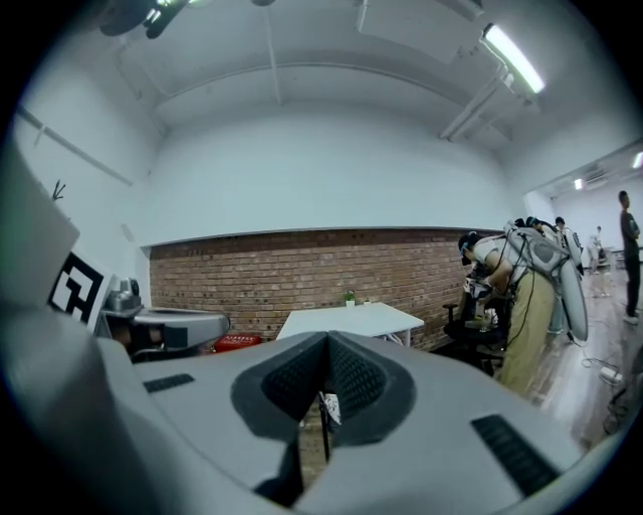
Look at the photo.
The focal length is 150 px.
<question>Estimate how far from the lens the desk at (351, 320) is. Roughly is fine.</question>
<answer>Depth: 37 inches.</answer>
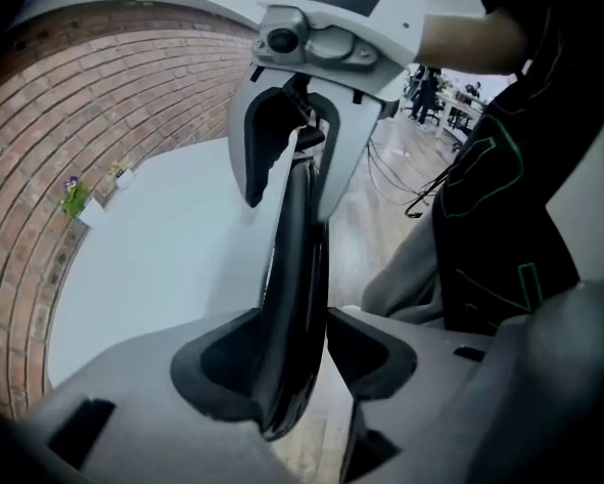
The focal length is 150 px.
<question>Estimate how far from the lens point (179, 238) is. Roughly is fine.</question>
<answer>Depth: 7 inches.</answer>
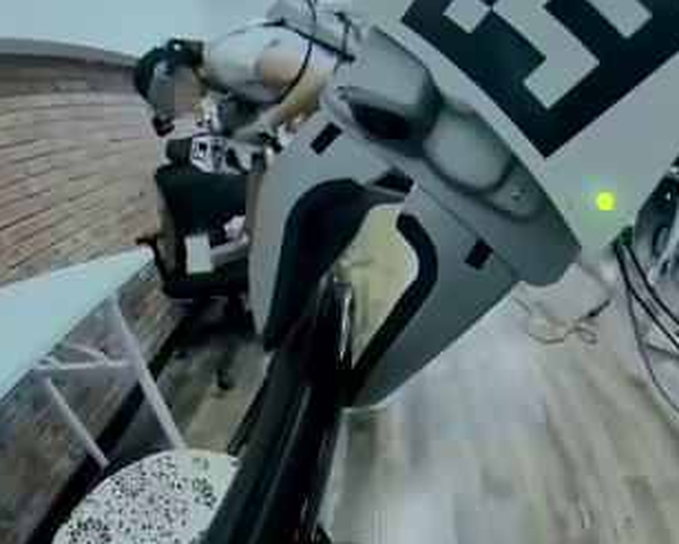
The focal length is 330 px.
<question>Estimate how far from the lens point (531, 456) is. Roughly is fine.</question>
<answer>Depth: 37 inches.</answer>
